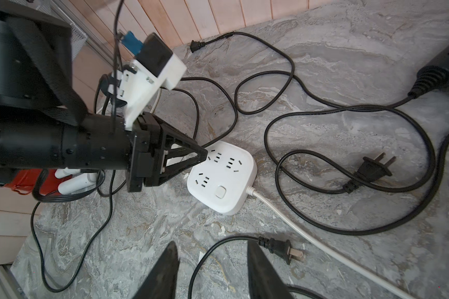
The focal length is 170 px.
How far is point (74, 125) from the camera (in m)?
0.16
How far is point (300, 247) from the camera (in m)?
0.22
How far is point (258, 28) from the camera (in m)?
0.41
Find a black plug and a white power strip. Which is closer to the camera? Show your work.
Black plug: at (196, 45), depth ≈ 47.7 cm
White power strip: at (219, 179), depth ≈ 26.9 cm
Depths: 26.9 < 47.7
Closer: white power strip
